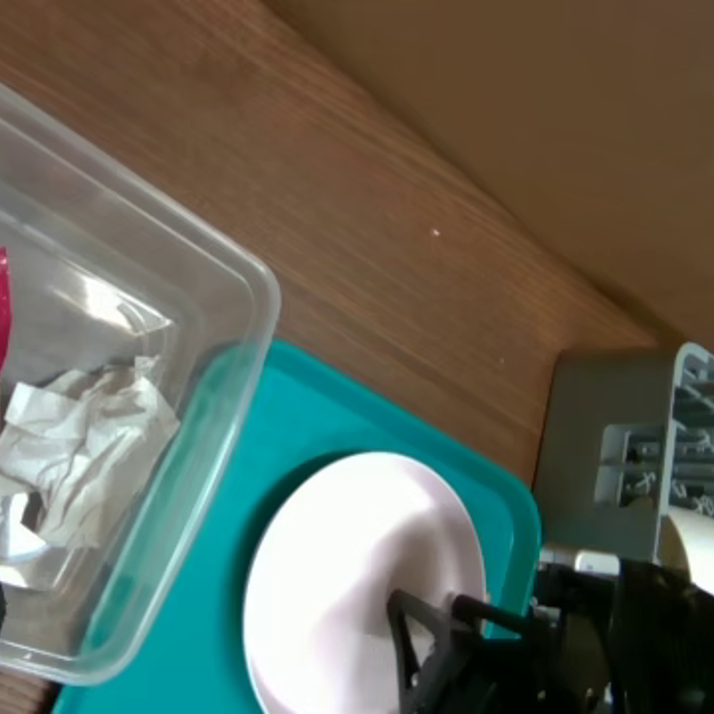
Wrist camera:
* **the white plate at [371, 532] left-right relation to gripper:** Right
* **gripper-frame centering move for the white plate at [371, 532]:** Right 4.1 centimeters, then down 21.5 centimeters
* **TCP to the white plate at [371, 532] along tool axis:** 25.8 centimeters
